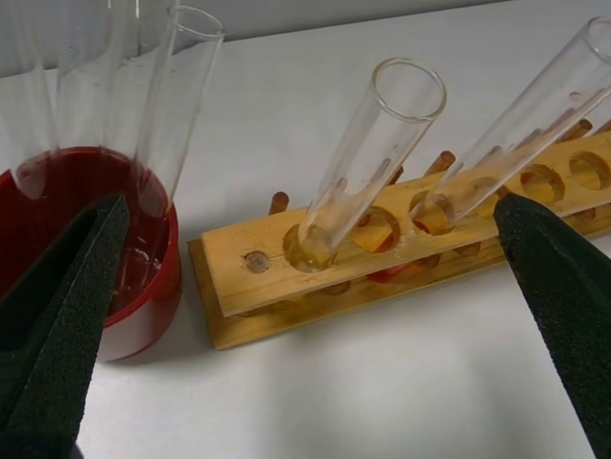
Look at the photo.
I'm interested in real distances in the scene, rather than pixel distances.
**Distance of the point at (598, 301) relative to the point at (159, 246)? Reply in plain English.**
It comes to 17 centimetres.

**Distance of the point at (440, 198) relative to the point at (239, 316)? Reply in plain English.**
It comes to 12 centimetres.

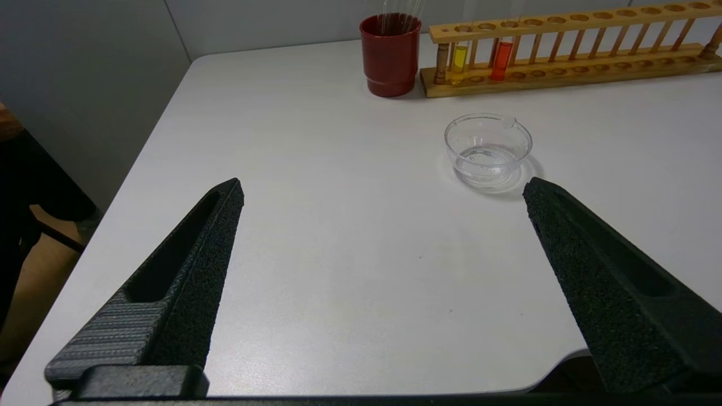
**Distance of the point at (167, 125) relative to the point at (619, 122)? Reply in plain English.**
It comes to 60 centimetres.

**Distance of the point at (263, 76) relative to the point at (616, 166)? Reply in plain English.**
It comes to 51 centimetres.

